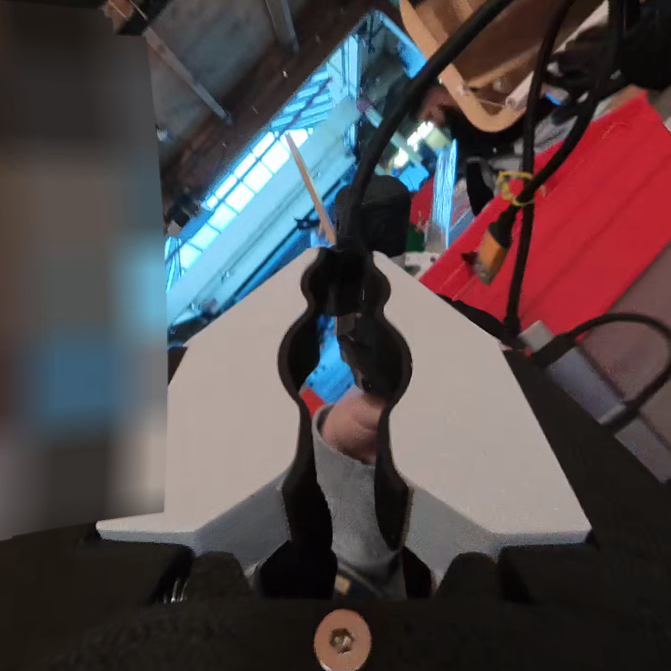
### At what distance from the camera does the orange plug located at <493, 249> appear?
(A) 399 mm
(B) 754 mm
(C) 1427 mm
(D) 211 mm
(D)

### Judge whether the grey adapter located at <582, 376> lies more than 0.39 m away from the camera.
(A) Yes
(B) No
(B)

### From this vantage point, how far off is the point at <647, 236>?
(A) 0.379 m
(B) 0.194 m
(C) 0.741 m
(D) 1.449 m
(A)

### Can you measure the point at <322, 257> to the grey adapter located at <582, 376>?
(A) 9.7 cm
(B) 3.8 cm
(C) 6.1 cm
(A)

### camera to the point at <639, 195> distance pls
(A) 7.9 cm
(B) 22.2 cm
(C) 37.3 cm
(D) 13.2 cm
(C)

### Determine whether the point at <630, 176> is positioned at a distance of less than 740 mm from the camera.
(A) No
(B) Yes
(B)

